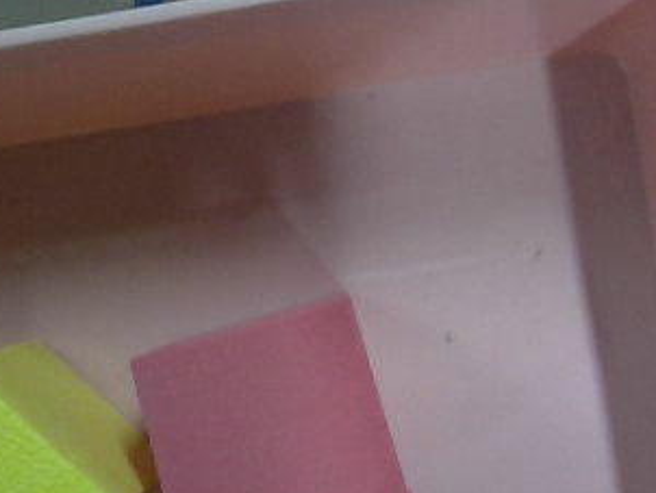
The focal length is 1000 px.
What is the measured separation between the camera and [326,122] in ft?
1.090

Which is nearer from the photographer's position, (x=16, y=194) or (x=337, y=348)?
(x=337, y=348)

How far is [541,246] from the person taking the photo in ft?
1.081

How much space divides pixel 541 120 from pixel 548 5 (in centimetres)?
6.5

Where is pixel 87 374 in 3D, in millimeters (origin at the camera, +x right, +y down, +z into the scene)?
(-80, 42, 334)

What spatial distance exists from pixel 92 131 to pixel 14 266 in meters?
0.052

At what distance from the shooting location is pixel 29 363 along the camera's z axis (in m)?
0.309

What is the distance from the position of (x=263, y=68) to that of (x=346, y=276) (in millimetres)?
79

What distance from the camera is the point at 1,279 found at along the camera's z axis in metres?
0.335

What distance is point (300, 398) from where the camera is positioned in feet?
0.894

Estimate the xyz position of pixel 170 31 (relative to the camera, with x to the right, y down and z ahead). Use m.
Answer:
(-0.039, -0.053, 0.244)

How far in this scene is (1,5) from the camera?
33.9 centimetres

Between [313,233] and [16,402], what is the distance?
108mm

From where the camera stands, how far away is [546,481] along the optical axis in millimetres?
329

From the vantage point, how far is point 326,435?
272mm

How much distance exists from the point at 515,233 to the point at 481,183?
0.020 m

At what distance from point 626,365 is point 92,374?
0.173 metres

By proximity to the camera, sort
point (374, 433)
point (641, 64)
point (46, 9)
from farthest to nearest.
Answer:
point (46, 9) → point (641, 64) → point (374, 433)

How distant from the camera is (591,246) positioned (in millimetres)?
329

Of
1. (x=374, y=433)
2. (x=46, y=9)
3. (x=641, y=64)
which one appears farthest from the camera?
(x=46, y=9)

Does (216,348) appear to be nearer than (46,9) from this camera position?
Yes

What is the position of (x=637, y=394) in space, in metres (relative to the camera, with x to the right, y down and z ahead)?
(0.098, 0.046, 0.328)

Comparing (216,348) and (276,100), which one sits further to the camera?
(276,100)
